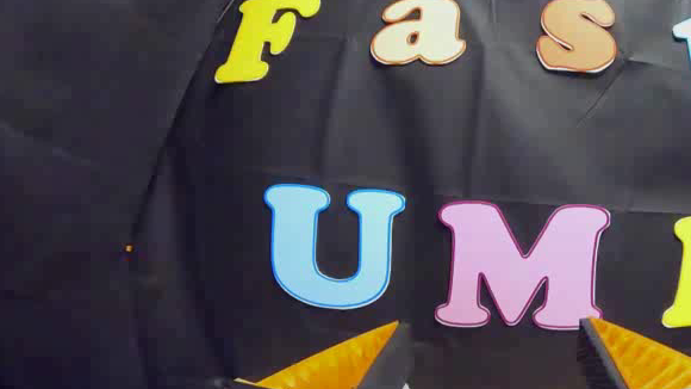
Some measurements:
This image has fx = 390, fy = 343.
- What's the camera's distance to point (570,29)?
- 56.3 cm.
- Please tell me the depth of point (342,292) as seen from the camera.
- 71.2 cm.
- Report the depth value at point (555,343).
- 57.1 cm.
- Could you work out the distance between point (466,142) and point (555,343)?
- 45.1 cm.
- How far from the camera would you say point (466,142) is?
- 62.2 cm.
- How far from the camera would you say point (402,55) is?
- 68.1 cm.
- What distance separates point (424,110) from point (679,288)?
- 62.0 cm.
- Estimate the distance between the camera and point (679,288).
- 48.2 cm.
